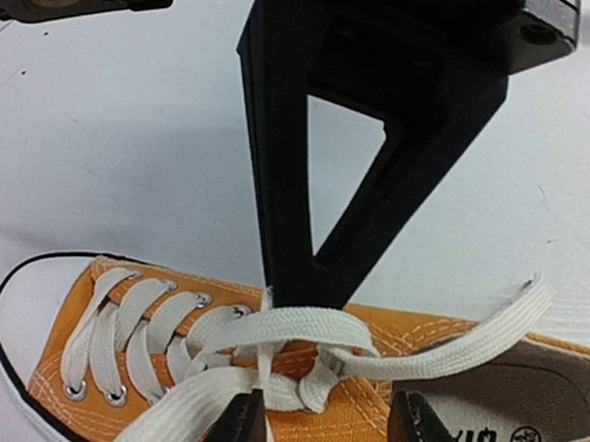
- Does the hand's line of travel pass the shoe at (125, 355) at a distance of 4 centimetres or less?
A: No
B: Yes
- A
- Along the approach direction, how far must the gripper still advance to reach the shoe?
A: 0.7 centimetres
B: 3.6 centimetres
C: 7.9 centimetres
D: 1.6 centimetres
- B
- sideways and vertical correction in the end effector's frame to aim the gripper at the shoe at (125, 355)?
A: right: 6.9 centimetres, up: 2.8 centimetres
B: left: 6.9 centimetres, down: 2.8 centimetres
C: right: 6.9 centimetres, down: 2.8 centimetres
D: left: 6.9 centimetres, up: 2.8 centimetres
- B
